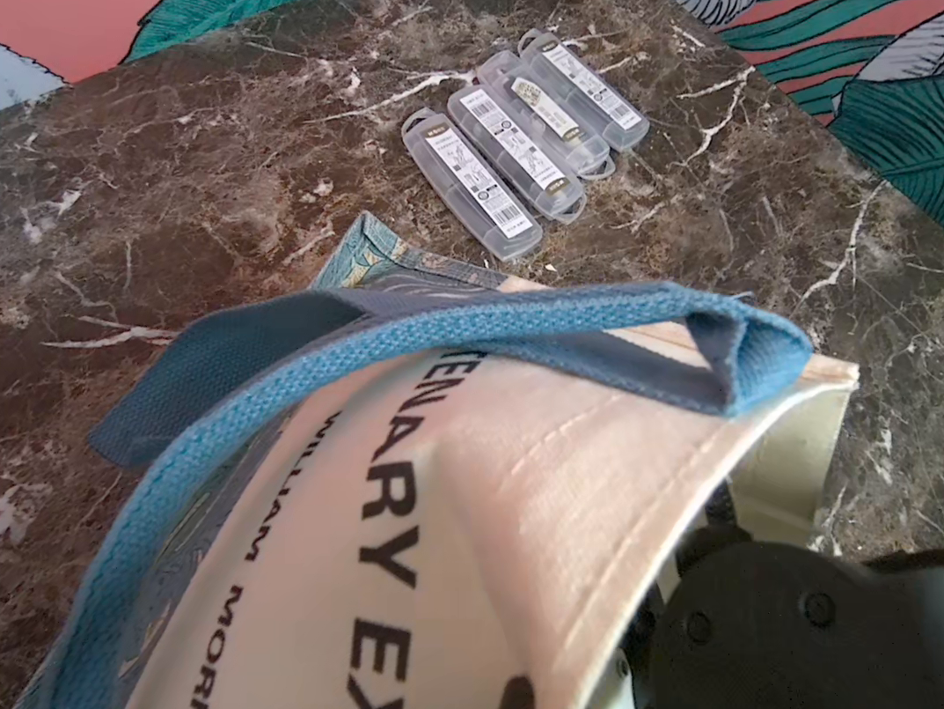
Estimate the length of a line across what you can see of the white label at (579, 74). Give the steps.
Real span ≈ 10.6 cm
Opposite edges: (549, 47), (635, 125)
Span in the image = √((635 − 549)² + (125 − 47)²) = 116 px
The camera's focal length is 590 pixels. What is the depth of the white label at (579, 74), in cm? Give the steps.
Depth = focal length × real span ÷ span in the image = 590 × 10.6 ÷ 116 = 53.9 cm
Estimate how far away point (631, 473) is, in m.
0.096
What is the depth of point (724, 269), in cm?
50.0
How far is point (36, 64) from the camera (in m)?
0.415
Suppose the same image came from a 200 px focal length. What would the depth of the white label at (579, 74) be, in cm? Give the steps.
Depth = focal length × real span ÷ span in the image = 200 × 10.6 ÷ 116 = 18.3 cm
